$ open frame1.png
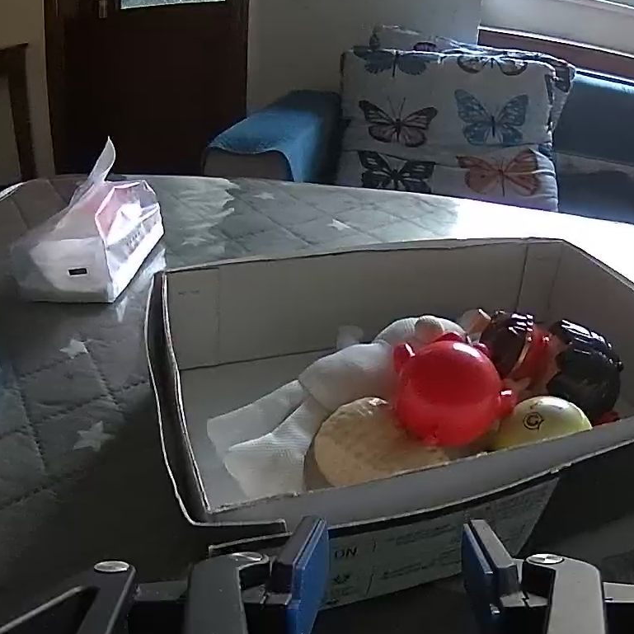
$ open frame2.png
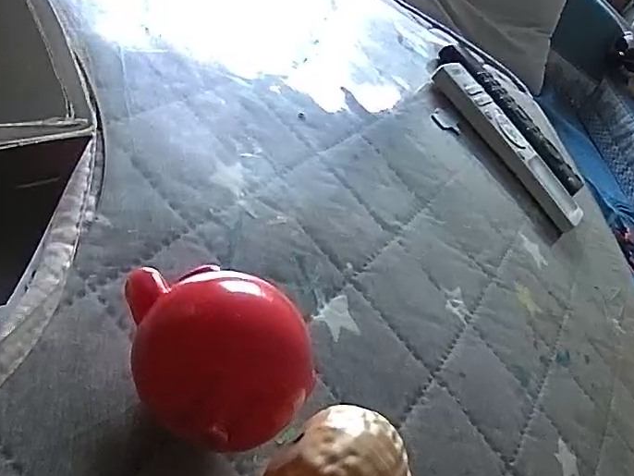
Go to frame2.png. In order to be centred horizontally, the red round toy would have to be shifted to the right.
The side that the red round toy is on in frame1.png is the right.
